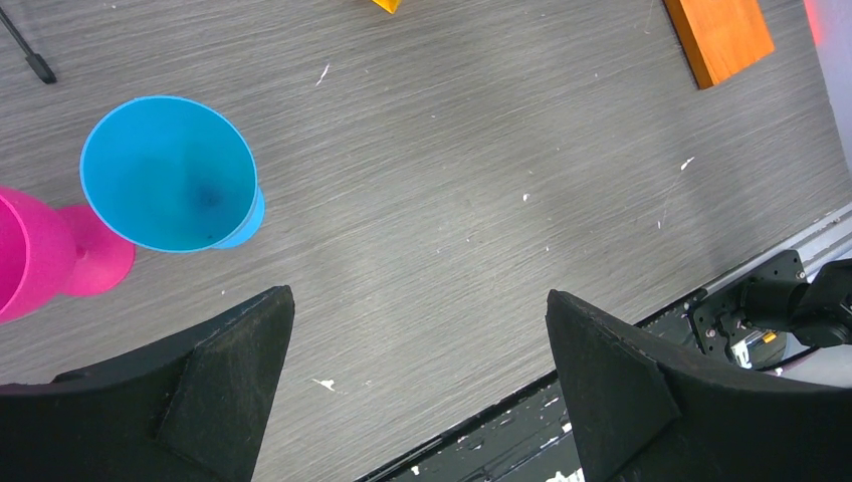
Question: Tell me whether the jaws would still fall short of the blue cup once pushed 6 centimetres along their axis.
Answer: yes

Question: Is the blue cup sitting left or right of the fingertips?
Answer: left

